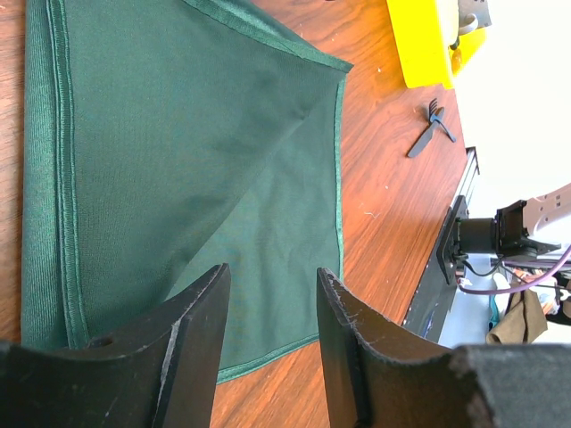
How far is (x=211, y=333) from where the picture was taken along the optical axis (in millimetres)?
112

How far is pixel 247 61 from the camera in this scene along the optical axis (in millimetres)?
241

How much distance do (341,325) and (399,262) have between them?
375 millimetres

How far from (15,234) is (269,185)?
0.152 metres

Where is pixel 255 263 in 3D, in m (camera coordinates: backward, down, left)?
(-0.238, 0.032, 0.024)

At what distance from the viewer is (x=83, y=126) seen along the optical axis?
157 millimetres

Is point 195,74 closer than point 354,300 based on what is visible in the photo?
No

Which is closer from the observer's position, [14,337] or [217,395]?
[14,337]

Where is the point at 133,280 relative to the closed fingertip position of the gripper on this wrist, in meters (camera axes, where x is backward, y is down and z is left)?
(-0.022, 0.007, 0.069)

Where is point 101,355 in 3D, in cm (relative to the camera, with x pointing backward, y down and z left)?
(-5.6, 2.2, 3.1)

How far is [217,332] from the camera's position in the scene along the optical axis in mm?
120

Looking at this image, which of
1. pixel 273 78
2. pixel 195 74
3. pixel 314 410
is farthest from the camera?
pixel 314 410

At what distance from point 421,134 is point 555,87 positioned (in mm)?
382

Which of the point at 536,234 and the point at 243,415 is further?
the point at 536,234

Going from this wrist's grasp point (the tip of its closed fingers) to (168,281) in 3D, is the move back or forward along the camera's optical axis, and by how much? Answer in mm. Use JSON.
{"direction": "forward", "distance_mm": 37}

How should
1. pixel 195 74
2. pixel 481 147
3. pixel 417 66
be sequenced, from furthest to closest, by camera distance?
pixel 481 147 → pixel 417 66 → pixel 195 74

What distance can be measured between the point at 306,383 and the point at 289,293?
7.8 centimetres

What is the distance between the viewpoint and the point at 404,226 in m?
0.457

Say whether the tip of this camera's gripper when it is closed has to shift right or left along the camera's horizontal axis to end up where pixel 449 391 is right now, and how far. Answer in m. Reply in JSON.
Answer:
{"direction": "right", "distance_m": 0.025}

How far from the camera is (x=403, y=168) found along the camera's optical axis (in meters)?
0.466

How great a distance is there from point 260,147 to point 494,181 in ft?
2.553

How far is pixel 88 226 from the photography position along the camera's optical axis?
0.156m

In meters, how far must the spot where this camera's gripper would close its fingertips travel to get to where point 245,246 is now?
0.087

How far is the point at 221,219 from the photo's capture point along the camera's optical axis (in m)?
0.217

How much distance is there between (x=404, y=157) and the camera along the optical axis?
467 mm

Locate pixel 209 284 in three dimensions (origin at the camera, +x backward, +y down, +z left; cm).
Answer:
(-11.6, 2.3, 2.8)

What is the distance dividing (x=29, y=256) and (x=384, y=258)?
0.343m
